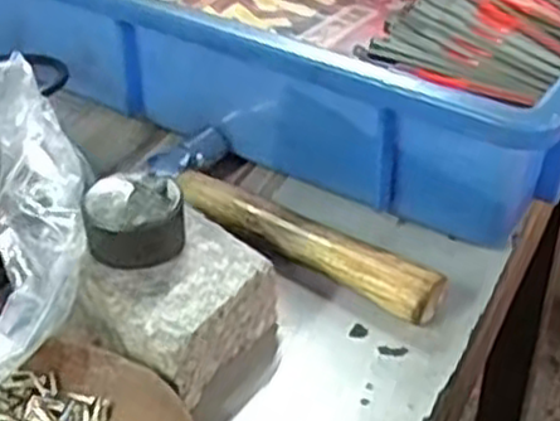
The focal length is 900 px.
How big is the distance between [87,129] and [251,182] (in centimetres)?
9.7

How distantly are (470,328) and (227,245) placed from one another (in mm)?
101

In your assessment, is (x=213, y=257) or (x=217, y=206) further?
(x=217, y=206)

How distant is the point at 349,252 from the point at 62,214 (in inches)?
4.59

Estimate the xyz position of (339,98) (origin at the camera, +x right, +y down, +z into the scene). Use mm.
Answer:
(26, -48, 385)

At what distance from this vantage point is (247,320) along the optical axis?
1.118 feet

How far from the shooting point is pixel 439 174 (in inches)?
15.18

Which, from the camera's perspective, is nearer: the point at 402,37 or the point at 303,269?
the point at 303,269

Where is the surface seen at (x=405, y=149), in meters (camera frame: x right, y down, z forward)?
(0.054, -0.026, 0.386)

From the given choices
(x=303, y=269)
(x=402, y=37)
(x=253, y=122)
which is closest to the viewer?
(x=303, y=269)

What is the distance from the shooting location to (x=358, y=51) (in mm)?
487

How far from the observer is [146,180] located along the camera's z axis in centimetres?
35.5

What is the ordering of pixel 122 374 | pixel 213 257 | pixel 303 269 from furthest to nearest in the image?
1. pixel 303 269
2. pixel 213 257
3. pixel 122 374

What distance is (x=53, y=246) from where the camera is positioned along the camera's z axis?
0.34m

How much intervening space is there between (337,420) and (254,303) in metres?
0.05

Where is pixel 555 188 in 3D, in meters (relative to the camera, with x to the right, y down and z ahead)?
(0.125, -0.010, 0.409)

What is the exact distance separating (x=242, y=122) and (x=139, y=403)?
0.17m

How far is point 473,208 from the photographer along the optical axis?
1.280 feet

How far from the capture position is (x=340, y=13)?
596 mm

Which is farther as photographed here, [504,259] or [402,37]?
[402,37]

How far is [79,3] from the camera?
1.447 ft

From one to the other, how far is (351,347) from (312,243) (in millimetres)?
48

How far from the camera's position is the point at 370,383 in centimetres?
33.5
